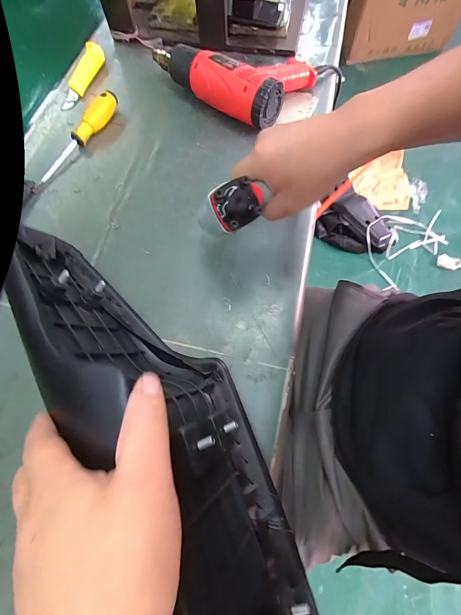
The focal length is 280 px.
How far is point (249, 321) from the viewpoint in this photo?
1.202 feet

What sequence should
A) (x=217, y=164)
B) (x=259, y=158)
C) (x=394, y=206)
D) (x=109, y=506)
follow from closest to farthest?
1. (x=109, y=506)
2. (x=259, y=158)
3. (x=217, y=164)
4. (x=394, y=206)

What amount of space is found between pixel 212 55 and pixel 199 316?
0.434m

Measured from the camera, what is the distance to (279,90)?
44.8 centimetres

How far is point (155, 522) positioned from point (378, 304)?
0.410m

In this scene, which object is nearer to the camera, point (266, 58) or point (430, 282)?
point (266, 58)

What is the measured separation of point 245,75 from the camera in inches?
17.33

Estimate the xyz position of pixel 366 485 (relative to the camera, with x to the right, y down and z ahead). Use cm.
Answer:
(17.1, 22.3, 35.0)

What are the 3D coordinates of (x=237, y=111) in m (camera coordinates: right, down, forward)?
(0.012, -0.332, 0.473)

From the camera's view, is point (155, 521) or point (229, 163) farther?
point (229, 163)

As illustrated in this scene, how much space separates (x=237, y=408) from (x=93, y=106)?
547 mm

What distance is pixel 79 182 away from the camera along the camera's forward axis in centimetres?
46.5

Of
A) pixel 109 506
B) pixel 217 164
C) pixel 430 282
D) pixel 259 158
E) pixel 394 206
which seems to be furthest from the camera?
pixel 394 206

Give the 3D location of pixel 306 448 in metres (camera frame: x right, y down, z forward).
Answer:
(0.115, 0.212, 0.420)

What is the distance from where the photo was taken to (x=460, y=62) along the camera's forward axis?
9.06 inches

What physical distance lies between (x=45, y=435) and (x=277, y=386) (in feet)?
0.786

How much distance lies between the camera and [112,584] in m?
0.110

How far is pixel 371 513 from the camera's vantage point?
0.359 m

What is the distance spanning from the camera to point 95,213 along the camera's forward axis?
44.3 centimetres

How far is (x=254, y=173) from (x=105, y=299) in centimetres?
23.7

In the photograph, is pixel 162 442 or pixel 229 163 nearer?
pixel 162 442

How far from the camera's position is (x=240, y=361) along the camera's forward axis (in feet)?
1.147

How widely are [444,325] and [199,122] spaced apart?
0.500 metres
